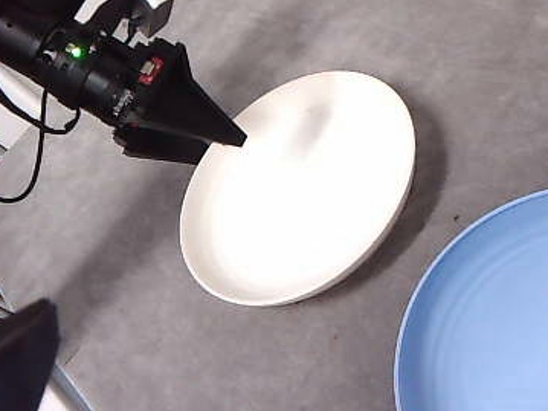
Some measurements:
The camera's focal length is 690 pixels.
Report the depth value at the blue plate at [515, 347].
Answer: 37.0 centimetres
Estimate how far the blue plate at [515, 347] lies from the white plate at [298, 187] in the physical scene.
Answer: 21.0 centimetres
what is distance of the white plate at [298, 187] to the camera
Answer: 52.4 centimetres
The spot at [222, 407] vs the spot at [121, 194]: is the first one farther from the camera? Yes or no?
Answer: No
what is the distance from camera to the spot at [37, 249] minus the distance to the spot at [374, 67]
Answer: 12.5 centimetres
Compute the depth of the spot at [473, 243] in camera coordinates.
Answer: 39.3 centimetres
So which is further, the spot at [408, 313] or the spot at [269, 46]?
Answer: The spot at [269, 46]
